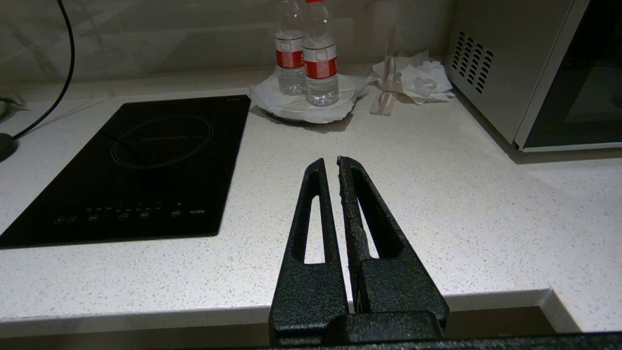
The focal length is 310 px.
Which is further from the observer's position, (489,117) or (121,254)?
(489,117)

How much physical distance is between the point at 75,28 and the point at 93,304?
0.66 metres

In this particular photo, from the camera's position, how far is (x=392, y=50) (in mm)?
760

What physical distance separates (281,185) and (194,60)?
0.46 metres

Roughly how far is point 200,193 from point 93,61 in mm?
542

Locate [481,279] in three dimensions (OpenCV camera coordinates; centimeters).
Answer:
(19.7, 11.6, 35.9)

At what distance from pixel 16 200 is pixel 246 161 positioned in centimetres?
37.0

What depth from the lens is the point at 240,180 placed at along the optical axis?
0.51 m

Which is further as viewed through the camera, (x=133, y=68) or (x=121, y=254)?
(x=133, y=68)

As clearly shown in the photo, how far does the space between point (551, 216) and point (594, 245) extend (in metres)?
0.06

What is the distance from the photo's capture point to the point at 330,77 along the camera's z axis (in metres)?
0.60

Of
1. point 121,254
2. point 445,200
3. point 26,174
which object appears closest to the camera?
point 121,254

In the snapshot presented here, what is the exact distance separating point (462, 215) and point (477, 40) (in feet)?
1.19

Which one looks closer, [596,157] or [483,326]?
[483,326]

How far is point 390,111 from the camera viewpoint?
0.65 metres

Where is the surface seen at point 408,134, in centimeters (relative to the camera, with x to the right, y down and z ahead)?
(18.3, -8.2, 58.7)

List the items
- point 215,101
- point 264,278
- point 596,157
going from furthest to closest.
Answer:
point 215,101
point 596,157
point 264,278

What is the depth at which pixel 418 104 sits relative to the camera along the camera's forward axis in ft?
2.21

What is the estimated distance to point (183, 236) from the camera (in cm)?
42.4

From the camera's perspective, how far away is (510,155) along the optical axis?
1.727ft

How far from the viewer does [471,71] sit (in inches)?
24.12

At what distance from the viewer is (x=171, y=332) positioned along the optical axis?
37.4 centimetres

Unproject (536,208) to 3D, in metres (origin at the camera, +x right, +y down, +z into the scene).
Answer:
(0.316, 0.042, 0.434)
